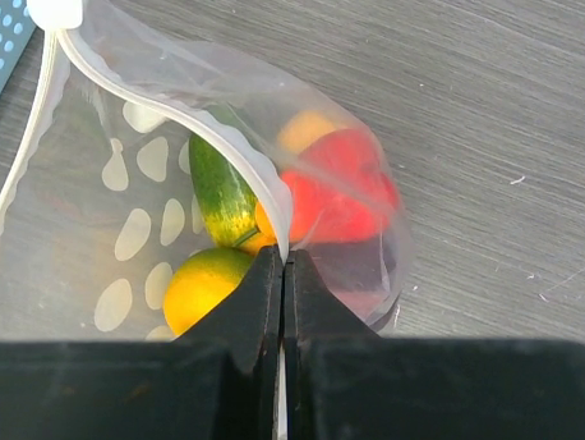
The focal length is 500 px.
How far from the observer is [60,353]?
1.38 inches

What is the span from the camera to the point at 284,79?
36.7cm

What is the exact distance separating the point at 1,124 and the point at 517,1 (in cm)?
40.9

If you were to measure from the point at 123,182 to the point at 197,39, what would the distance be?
7.33 inches

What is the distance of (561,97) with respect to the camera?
1.236ft

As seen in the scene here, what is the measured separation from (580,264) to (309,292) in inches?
13.49

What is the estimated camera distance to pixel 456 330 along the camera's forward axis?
14.79 inches

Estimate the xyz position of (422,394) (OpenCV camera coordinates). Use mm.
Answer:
(8, 11, 33)

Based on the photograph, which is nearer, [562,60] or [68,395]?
[68,395]

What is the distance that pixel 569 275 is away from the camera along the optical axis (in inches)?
14.78

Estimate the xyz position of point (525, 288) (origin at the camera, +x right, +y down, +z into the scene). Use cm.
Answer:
(17.4, 5.1, 37.6)

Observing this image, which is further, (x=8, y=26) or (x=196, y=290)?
(x=8, y=26)

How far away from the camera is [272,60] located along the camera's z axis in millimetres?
378

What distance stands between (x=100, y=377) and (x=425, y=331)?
1.202ft

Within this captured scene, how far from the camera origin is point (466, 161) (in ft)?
1.24

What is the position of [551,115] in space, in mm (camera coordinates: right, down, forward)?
(197, -79, 377)

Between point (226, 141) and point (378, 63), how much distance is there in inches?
10.49

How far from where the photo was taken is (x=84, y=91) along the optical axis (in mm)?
183

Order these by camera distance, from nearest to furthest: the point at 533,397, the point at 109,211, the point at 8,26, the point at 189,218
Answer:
the point at 533,397 < the point at 109,211 < the point at 189,218 < the point at 8,26

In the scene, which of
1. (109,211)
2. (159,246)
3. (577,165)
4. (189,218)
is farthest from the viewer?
(577,165)

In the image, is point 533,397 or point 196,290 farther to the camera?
point 196,290

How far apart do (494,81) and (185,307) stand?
0.919 ft

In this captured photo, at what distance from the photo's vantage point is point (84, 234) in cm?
22.5
